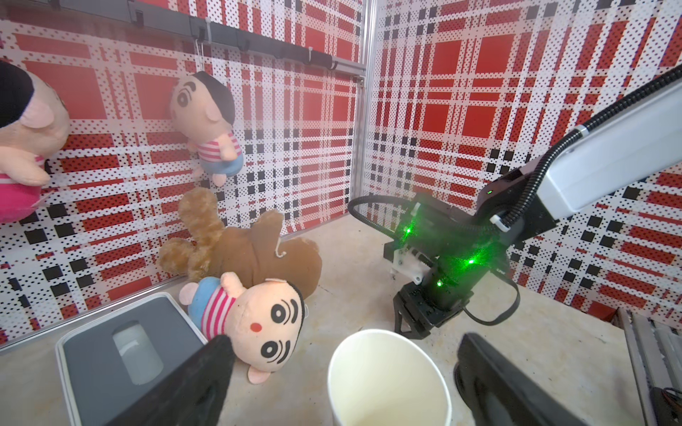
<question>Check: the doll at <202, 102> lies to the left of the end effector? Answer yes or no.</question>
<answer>yes</answer>
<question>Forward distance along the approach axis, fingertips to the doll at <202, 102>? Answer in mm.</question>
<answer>367 millimetres</answer>
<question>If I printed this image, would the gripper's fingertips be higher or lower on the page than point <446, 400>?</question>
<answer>higher</answer>
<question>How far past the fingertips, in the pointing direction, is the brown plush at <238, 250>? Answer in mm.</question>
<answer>276 millimetres</answer>
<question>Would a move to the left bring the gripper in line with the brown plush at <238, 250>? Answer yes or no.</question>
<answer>yes</answer>
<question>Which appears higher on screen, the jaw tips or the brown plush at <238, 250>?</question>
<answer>the brown plush at <238, 250></answer>
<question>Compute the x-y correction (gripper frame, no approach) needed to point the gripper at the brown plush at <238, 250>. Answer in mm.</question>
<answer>left 184 millimetres and down 156 millimetres</answer>
